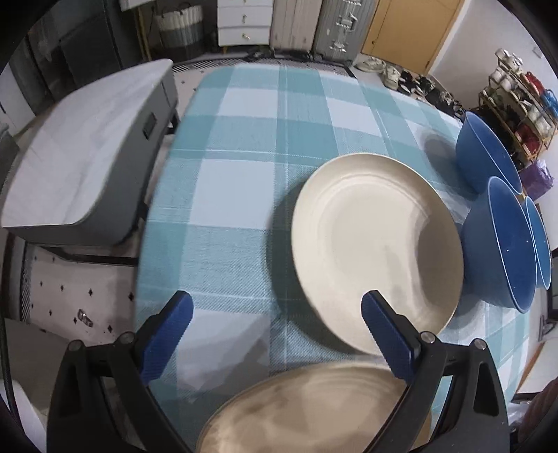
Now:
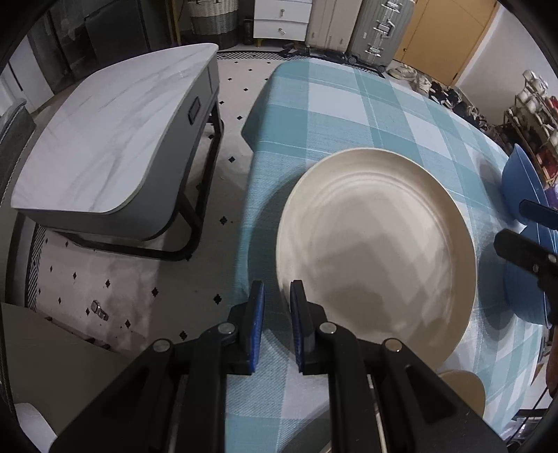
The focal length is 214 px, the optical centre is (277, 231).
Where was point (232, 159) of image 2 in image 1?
hidden
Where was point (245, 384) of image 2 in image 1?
hidden
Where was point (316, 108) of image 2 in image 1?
[226, 112]
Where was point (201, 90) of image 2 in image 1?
[156, 106]
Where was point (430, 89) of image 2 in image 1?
[399, 78]
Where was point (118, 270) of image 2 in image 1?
[99, 280]
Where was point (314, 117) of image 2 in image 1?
[222, 119]
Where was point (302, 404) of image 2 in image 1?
[196, 373]
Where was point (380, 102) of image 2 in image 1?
[300, 93]
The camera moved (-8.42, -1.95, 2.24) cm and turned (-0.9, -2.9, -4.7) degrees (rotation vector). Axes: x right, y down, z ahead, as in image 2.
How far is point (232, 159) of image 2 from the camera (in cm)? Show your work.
In image 1: hidden, so can't triangulate
Depth by eye ≈ 69.6 cm
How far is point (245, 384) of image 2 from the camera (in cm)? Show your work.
In image 1: hidden, so can't triangulate
Depth by eye ≈ 11.9 cm
